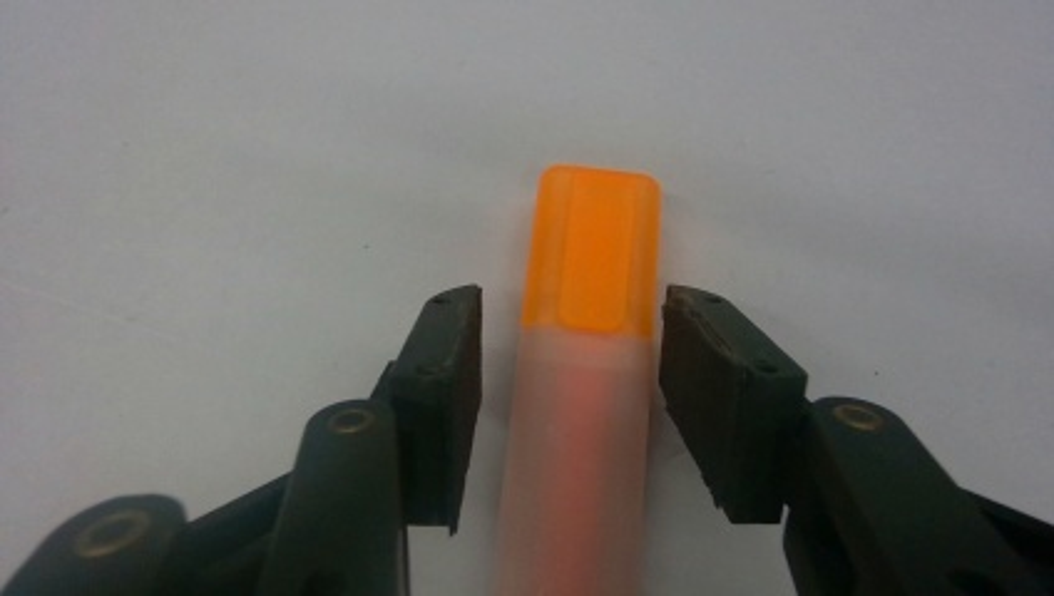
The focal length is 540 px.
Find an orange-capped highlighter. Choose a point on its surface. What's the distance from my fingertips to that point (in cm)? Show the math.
Where the fingertips would meet: at (568, 328), depth ≈ 11.2 cm
Orange-capped highlighter: at (595, 254), depth ≈ 11.2 cm
Ahead = object depth - fingertip depth = 11.2 - 11.2 = 0.0 cm
Right of the fingertips ≈ 0.5 cm
Down from the fingertips ≈ -1.5 cm
Total distance = √(ahead² + right² + down²) = √(0.0² + 0.5² + (-1.5)²) = 1.6 cm
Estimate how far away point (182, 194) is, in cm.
12.6
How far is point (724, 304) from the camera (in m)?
0.09
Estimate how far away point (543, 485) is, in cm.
8.6
